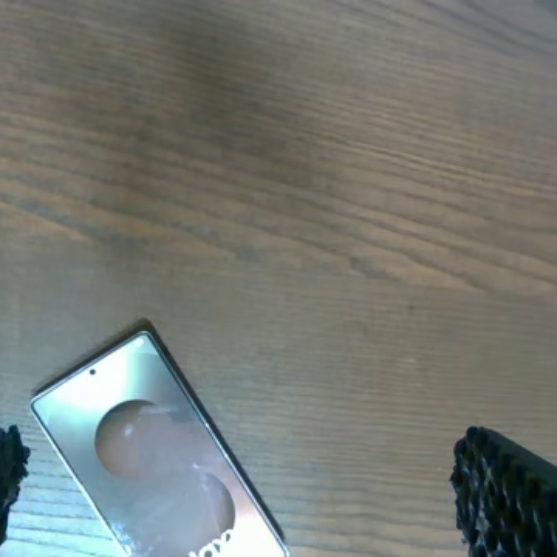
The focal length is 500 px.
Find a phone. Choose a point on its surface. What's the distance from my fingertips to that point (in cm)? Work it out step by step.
Where the fingertips would meet: at (235, 457), depth ≈ 9.5 cm
Phone: at (121, 416), depth ≈ 28.6 cm
Forward = object depth - fingertip depth = 28.6 - 9.5 = 19.1 cm
Right of the fingertips ≈ -6.7 cm
Down from the fingertips ≈ 4.5 cm
Distance = √(forward² + right² + down²) = √(19.1² + (-6.7)² + 4.5²) = 20.7 cm
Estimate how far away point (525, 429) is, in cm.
35.5
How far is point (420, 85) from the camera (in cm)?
36.6
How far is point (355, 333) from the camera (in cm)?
33.3
